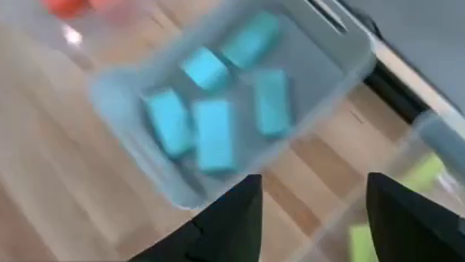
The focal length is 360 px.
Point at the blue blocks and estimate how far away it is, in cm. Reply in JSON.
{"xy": [213, 114], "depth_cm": 31.8}
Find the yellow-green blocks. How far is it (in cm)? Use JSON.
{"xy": [367, 260], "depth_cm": 28.3}
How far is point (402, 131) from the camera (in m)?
0.34
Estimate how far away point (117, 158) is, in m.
0.34
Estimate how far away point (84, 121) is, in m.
0.35
